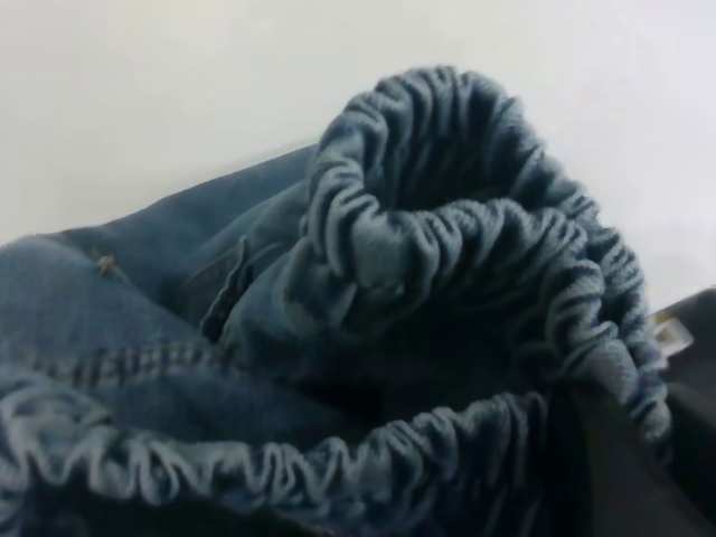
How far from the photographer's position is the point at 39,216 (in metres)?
0.327

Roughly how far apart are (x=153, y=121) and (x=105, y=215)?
0.059 metres

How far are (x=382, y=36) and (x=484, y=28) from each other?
87mm

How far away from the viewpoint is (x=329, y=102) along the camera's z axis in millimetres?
416

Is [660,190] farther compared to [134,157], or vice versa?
[660,190]

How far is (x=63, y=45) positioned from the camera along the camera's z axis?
355 mm

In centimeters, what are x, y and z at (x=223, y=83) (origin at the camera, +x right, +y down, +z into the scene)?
(-8.0, -10.9, 38.8)

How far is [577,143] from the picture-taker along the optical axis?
495mm

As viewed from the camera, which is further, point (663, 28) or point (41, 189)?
point (663, 28)

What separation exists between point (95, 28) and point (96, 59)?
0.019 meters

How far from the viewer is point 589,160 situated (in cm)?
49.6

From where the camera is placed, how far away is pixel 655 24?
1.880ft

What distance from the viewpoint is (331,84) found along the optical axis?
42.0cm

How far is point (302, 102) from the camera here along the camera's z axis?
0.407 m

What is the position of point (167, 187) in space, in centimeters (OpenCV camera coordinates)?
(-10.3, -4.6, 35.6)

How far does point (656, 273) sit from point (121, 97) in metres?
0.373

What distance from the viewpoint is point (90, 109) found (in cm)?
35.1

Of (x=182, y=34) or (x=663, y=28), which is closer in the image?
(x=182, y=34)

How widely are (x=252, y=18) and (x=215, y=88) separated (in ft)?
0.187

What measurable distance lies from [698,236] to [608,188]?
8.8cm

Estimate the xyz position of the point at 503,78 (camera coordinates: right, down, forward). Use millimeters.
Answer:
(97, -139, 483)
